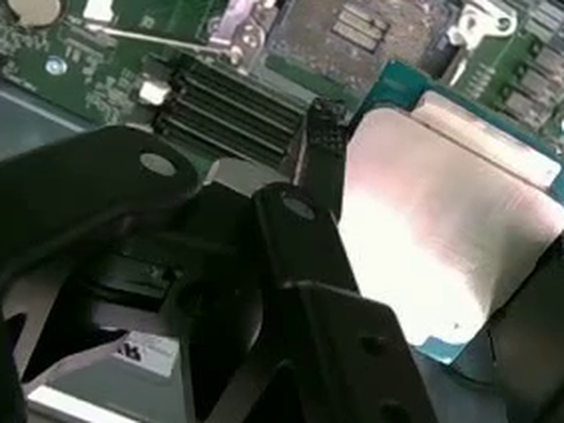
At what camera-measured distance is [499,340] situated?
0.492 ft

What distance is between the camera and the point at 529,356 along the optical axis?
0.137 metres

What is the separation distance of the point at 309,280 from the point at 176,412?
0.166 meters

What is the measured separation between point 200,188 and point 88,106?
242 mm

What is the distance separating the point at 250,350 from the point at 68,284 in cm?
2.4

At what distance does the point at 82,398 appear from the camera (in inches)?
8.74

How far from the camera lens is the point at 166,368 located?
0.258 metres

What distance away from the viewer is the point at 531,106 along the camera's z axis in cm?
31.4

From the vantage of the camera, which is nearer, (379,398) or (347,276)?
(379,398)

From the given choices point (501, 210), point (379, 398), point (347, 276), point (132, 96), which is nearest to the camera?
point (379, 398)

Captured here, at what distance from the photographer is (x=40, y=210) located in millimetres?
89

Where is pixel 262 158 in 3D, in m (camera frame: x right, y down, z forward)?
(-0.008, -0.022, 0.342)

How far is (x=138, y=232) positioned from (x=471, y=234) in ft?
0.228

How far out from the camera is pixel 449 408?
30.4 centimetres

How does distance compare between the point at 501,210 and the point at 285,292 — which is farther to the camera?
the point at 501,210

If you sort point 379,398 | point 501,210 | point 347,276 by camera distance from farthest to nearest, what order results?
point 501,210
point 347,276
point 379,398

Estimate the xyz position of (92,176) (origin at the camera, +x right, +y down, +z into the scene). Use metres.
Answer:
(-0.022, -0.004, 0.098)

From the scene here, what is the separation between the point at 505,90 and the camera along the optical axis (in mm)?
312

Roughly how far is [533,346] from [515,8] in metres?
0.193

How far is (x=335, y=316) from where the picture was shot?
8.5 centimetres

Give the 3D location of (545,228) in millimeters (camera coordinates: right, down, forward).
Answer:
(49, 3, 143)

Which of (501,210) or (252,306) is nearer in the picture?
(252,306)

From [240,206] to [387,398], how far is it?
47 mm
